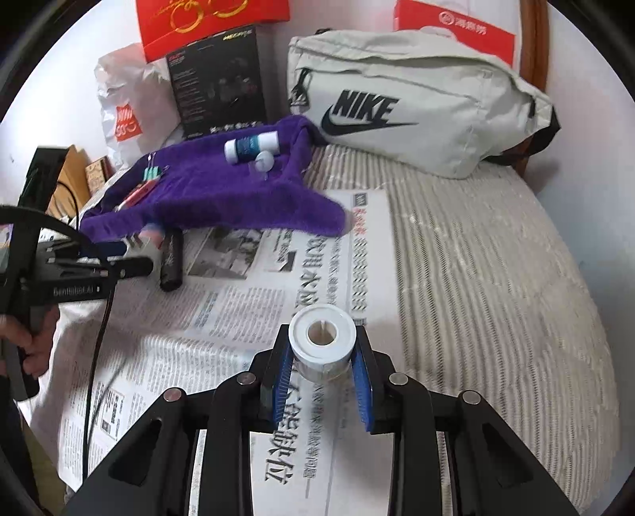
Prompt: Is the white tape roll at pixel (322,334) small enough across to fit a 0.6 inches opening?
Response: no

Prompt: Which is the closer of the two, the white tape roll at pixel (322,334) or the striped bedcover at pixel (499,316)?
Response: the white tape roll

